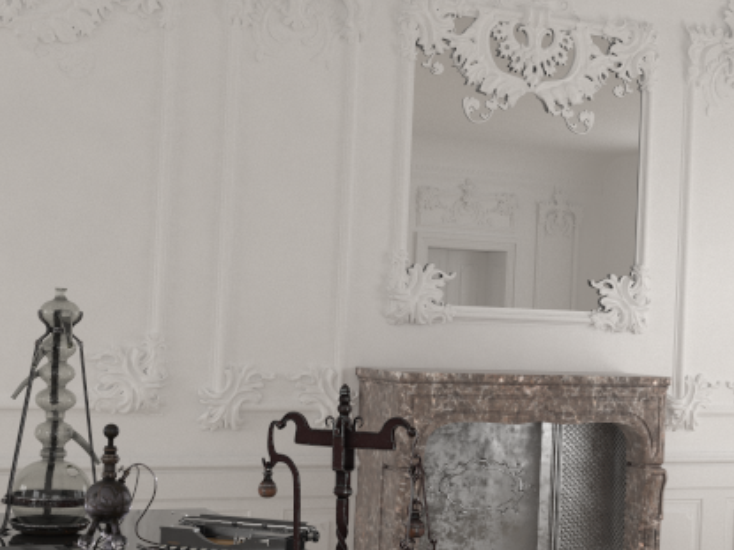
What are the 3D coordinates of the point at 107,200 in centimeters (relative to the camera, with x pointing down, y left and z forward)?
(-33, 115, 711)

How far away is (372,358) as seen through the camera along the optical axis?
300 inches

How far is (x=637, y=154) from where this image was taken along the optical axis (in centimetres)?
823

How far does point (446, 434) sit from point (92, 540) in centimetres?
406

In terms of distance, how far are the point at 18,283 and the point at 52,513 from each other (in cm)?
291

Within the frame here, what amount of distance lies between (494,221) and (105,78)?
205cm

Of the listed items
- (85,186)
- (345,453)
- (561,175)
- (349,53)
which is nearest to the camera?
(345,453)

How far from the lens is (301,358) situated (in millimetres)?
7467

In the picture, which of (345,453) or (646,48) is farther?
(646,48)

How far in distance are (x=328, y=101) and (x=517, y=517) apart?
2.35 m

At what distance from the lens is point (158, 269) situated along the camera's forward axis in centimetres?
717

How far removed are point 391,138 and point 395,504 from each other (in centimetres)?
179

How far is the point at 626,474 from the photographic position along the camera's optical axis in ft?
25.7

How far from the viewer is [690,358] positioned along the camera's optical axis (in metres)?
8.36

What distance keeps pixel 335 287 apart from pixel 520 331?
1045 mm

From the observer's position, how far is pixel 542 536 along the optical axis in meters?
8.10

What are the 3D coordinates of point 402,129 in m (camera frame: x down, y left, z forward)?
(-0.71, -0.18, 7.66)

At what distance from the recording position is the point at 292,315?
7451mm

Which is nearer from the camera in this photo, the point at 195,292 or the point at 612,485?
the point at 195,292

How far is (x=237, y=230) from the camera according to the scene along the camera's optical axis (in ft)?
24.1

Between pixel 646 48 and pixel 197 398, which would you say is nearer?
pixel 197 398

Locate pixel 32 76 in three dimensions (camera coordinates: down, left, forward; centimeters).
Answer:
(-86, 144, 698)

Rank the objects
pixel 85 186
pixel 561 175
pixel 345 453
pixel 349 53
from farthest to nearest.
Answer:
pixel 561 175 > pixel 349 53 > pixel 85 186 > pixel 345 453
